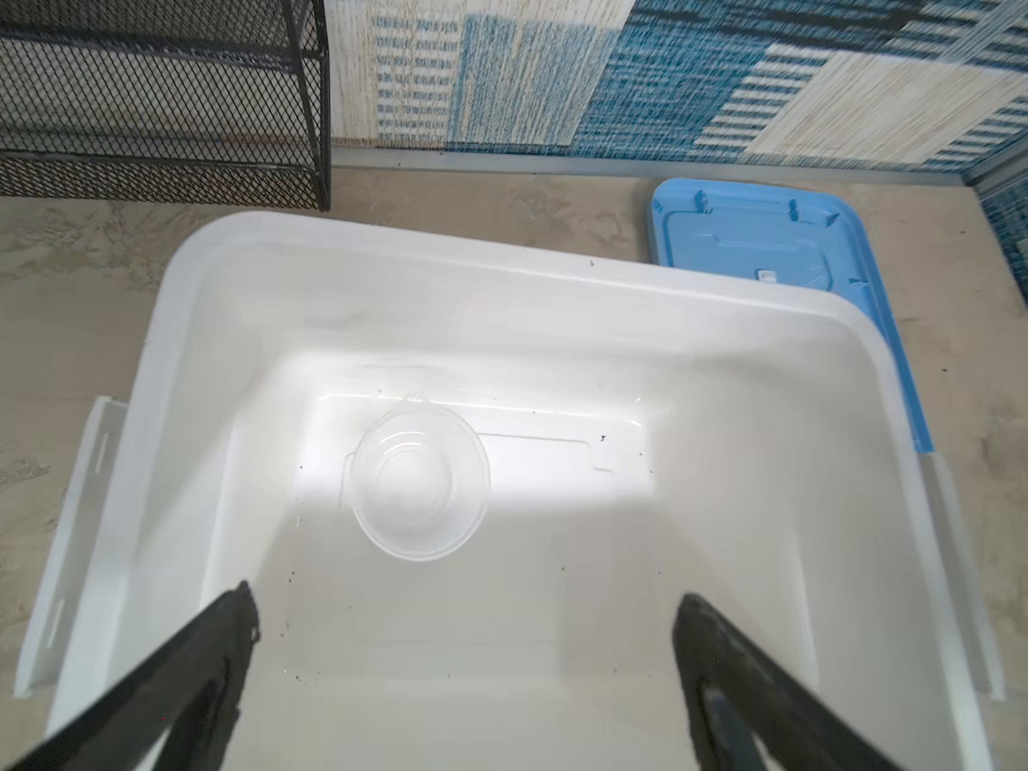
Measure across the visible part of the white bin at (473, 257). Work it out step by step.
True size ≈ 36.8 cm
Opposite edges: (68, 491), (955, 491)
Size in pixels = 955 − 68 = 887 px
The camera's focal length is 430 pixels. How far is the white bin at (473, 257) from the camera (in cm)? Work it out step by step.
Distance from the camera = focal length × true size / size in pixels = 430 × 36.8 / 887 = 17.8 cm
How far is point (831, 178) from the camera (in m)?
0.50
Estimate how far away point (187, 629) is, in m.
0.08
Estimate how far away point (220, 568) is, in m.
0.20
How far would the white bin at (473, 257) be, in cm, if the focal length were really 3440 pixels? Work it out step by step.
Distance from the camera = focal length × true size / size in pixels = 3440 × 36.8 / 887 = 142.7 cm
